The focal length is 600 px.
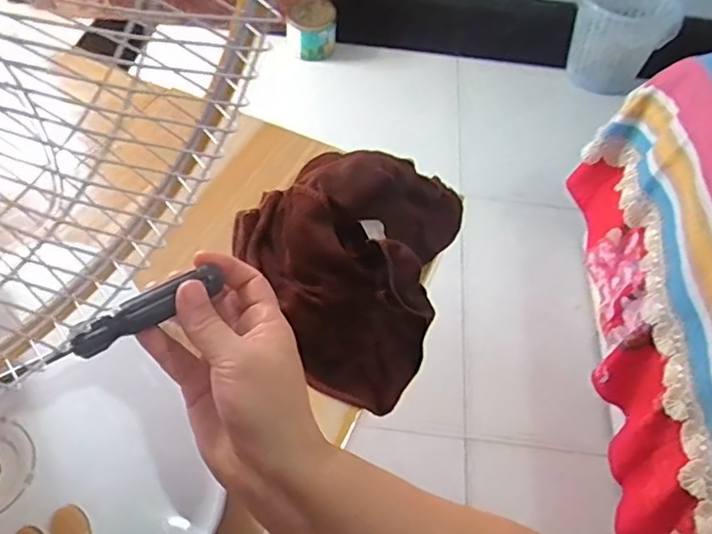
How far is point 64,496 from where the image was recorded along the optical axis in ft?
1.090

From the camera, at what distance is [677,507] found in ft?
2.480

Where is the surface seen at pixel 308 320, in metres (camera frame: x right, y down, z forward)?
(-0.036, 0.041, 0.454)

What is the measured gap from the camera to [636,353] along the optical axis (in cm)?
88.8

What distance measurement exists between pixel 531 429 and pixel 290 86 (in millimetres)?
1236

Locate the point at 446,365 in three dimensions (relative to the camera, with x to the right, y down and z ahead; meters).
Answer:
(0.159, 0.174, 1.052)

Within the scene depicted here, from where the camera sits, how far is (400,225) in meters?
0.515

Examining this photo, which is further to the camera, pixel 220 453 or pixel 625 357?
pixel 625 357

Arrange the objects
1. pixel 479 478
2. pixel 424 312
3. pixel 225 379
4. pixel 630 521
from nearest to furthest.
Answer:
pixel 225 379 < pixel 424 312 < pixel 630 521 < pixel 479 478

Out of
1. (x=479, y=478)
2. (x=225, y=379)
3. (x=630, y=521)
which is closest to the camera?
(x=225, y=379)

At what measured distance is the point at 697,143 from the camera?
2.861 ft

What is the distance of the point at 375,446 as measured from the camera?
3.326 ft

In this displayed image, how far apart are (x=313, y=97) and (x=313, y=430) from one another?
1.605 m

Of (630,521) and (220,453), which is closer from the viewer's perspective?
(220,453)

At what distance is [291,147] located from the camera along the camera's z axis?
61.3 cm

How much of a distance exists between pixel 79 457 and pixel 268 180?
317 millimetres

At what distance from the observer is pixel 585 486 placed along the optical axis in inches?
37.87

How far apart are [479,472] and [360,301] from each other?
0.659m

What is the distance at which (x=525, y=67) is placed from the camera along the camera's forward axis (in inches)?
69.81

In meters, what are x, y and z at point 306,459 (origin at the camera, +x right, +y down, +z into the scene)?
(-0.025, 0.098, 0.302)

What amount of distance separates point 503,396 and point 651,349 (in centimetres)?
26.8

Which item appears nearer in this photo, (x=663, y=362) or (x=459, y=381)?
(x=663, y=362)

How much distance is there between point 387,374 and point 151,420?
176 millimetres
